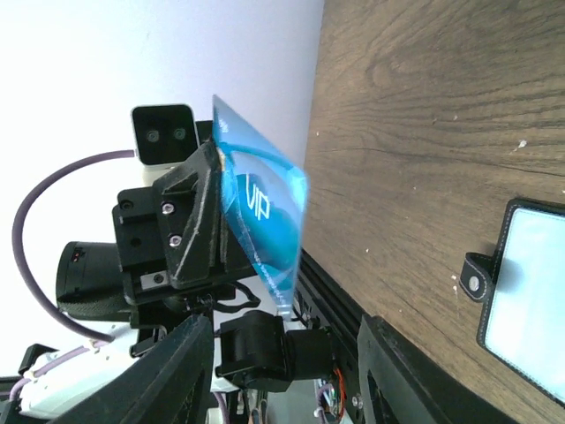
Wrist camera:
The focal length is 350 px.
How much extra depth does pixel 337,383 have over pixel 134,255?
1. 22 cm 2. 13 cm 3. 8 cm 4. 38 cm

1

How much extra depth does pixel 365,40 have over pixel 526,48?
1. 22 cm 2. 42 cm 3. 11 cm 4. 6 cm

1

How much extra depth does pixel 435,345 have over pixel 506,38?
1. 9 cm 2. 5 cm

2

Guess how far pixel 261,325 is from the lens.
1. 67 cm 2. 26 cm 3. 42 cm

3

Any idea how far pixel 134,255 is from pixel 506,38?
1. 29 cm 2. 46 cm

1

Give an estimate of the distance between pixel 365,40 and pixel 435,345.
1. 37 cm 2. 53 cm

1

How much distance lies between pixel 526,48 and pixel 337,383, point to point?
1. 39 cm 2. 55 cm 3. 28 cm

1

